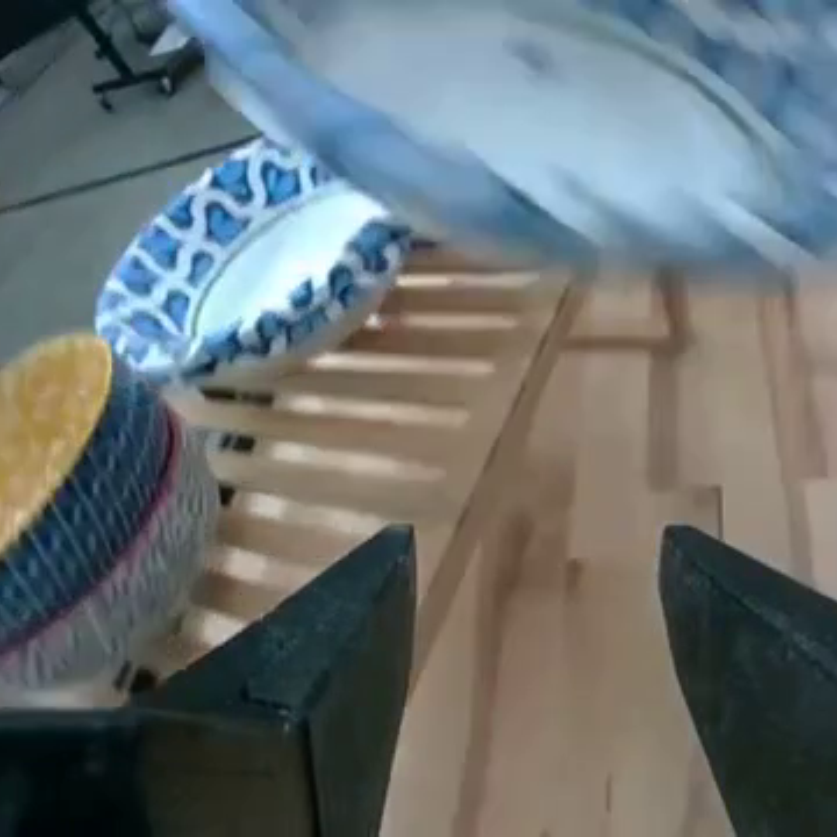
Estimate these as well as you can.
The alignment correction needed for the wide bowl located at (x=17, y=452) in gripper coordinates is 0.180 m to the left and 0.049 m down.
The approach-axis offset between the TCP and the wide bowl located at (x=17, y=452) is 0.162 m.
